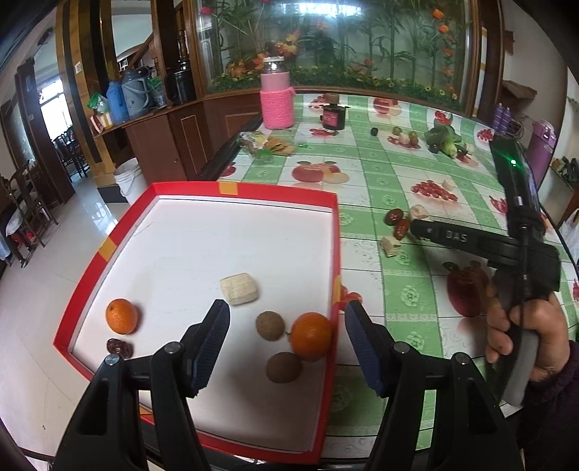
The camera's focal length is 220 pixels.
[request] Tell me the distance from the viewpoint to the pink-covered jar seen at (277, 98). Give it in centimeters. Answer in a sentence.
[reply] The pink-covered jar seen at (277, 98) is at a depth of 42.7 centimeters.
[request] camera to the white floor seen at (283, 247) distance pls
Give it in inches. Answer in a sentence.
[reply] The white floor seen at (283, 247) sits 9.0 inches from the camera.
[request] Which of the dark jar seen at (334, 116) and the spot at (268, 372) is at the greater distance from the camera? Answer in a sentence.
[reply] Of the two, the dark jar seen at (334, 116) and the spot at (268, 372), the farther is the dark jar seen at (334, 116).
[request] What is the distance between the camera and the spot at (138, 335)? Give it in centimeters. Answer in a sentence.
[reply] The spot at (138, 335) lies at roughly 15.9 centimeters from the camera.
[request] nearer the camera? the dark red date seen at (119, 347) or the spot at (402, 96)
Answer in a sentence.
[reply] Of the spot at (402, 96) and the dark red date seen at (119, 347), the one nearer the lens is the dark red date seen at (119, 347).
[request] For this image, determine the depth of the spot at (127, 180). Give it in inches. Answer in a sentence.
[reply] The z-distance from the camera to the spot at (127, 180) is 55.4 inches.
